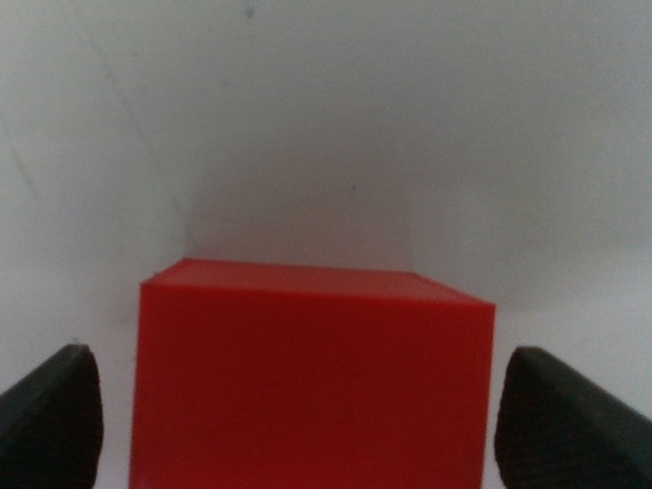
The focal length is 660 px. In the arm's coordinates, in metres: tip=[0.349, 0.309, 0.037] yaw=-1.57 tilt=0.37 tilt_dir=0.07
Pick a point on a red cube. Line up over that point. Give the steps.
Red cube: pixel (313, 380)
Spot straight below the gripper: (297, 401)
Offset right in the picture ~ 0.002 m
Offset up in the picture ~ 0.008 m
Picture right, in the arm's axes = (cos(yaw), sin(yaw)) = (cos(-1.57), sin(-1.57)) = (0.001, -1.000)
Picture up, in the arm's axes = (-sin(yaw), cos(yaw)) = (1.000, 0.001)
Move = offset right * picture right + offset up * picture up = 0.002 * (0.001, -1.000) + 0.008 * (1.000, 0.001) = (0.008, -0.002) m
Goal = tip + move = (0.349, 0.309) + (0.008, -0.002) = (0.357, 0.307) m
Distance to move = sqrt(0.008**2 + (-0.002)**2) = 0.008 m
Lined up to begin with (within 0.02 m)? 0.008 < 0.02, so yes
